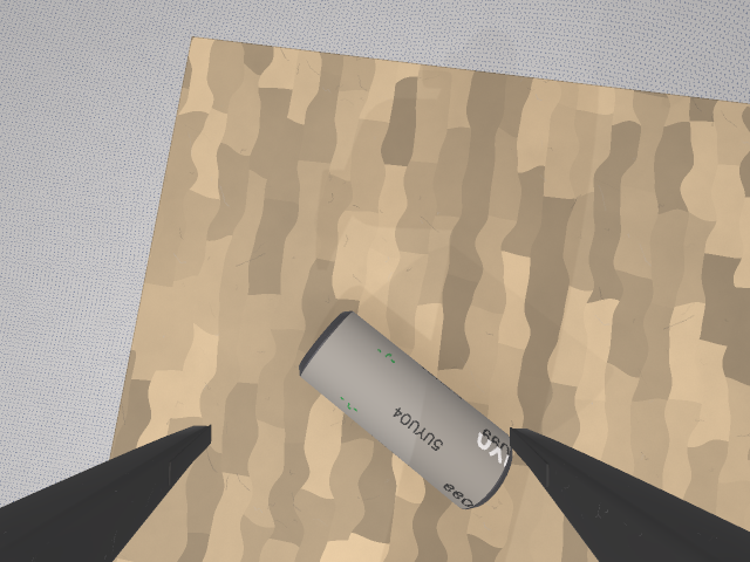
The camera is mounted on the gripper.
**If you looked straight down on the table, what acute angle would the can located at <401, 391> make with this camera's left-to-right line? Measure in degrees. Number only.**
38

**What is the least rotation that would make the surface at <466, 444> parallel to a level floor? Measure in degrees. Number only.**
20

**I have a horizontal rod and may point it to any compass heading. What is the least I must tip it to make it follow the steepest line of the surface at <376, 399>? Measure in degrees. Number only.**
7

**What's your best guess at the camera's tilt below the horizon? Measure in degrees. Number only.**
85

